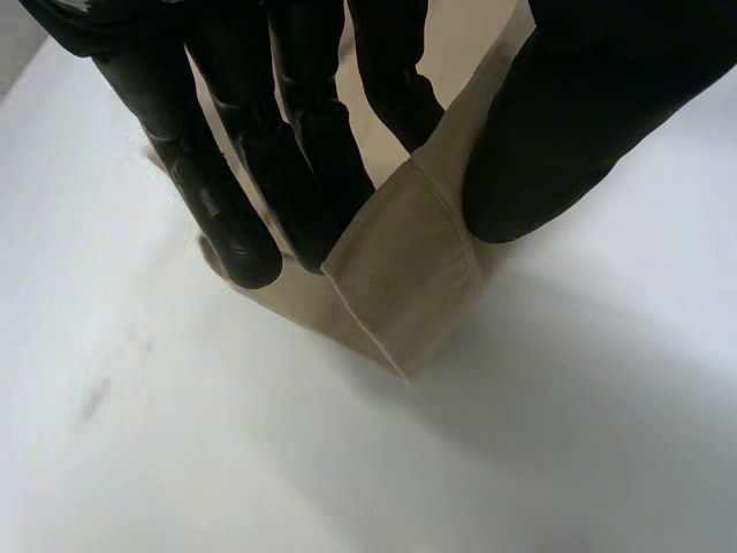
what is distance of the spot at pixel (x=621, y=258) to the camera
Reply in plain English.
The picture puts the spot at pixel (x=621, y=258) at a depth of 0.176 metres.

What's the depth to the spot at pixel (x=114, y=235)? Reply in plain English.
The spot at pixel (x=114, y=235) sits 0.329 metres from the camera.

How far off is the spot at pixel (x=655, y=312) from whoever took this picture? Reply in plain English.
Seen from the camera, the spot at pixel (x=655, y=312) lies at a depth of 0.166 metres.

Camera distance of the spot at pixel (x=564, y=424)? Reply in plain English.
By my estimate, the spot at pixel (x=564, y=424) is 0.164 metres from the camera.

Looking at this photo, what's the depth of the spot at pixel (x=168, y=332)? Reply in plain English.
From the lens, the spot at pixel (x=168, y=332) is about 0.263 metres away.

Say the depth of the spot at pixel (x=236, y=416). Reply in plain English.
The distance from the camera to the spot at pixel (x=236, y=416) is 0.221 metres.

